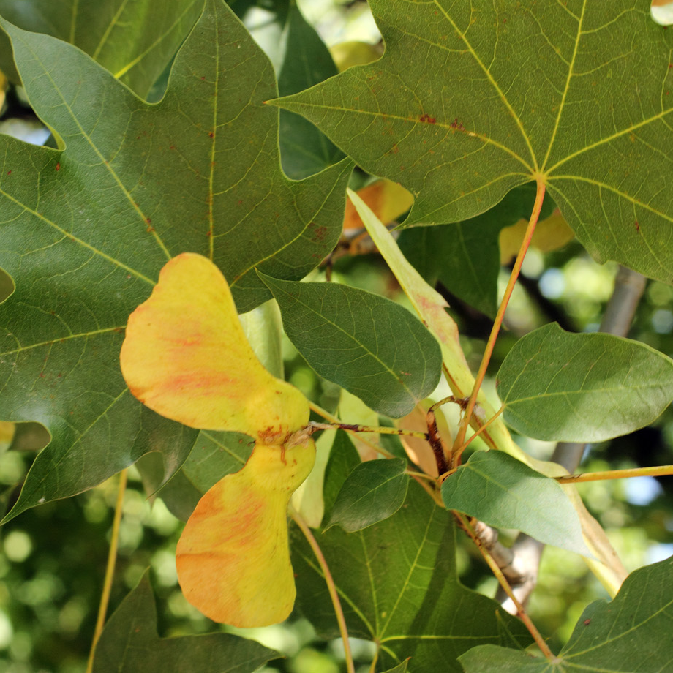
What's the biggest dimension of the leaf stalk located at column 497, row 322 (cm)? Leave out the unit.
4.7
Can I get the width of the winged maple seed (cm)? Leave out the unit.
2.0
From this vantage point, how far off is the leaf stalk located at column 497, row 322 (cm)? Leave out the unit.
14.1
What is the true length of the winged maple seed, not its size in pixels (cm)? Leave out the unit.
5.2
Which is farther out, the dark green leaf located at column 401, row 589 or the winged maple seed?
dark green leaf
